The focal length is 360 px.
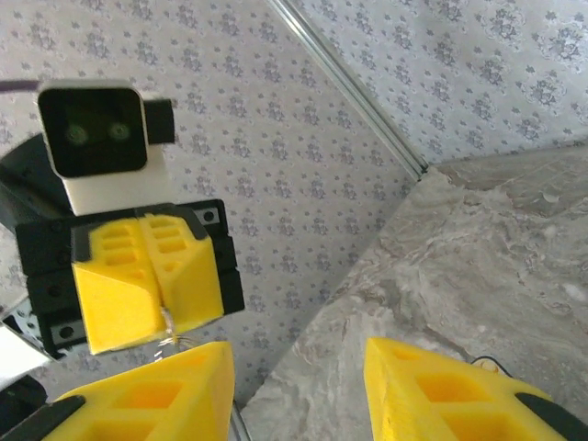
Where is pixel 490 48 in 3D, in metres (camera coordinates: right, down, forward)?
(0.313, -0.278, 0.571)

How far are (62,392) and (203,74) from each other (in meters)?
0.677

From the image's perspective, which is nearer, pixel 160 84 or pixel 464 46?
pixel 464 46

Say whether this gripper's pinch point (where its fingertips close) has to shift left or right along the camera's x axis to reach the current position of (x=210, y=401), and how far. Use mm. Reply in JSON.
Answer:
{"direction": "left", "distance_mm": 18}

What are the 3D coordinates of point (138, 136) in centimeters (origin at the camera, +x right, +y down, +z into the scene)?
(-7.8, -4.2, 17.7)

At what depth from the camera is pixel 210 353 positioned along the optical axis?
0.082 metres

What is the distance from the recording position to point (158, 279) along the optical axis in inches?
4.76

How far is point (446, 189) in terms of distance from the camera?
2.484ft

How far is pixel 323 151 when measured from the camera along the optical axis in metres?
0.858

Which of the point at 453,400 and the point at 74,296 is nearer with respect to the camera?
the point at 453,400

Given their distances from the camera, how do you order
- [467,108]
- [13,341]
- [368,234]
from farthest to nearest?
1. [368,234]
2. [467,108]
3. [13,341]

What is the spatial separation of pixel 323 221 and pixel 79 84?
72.7cm

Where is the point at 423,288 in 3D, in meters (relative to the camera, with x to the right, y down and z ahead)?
(0.215, 0.115, 0.603)

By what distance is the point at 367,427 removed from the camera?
49.3cm

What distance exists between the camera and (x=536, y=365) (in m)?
0.393

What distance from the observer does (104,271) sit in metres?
0.124

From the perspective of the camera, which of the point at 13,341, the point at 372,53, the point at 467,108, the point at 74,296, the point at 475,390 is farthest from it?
the point at 372,53

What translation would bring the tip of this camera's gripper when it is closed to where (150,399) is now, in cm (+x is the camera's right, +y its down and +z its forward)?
(-3.1, 0.1, -2.0)

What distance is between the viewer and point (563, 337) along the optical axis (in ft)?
1.289

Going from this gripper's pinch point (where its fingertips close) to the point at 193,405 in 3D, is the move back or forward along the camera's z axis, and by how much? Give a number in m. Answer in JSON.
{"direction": "back", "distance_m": 0.031}

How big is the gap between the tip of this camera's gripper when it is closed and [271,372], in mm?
723

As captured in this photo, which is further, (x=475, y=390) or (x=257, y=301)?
(x=257, y=301)

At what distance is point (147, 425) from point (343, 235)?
0.840m

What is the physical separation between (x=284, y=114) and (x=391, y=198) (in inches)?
13.92

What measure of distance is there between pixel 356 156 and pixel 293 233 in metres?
0.251

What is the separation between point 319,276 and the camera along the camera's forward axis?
34.14 inches

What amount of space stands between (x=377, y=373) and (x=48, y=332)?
17.0 centimetres
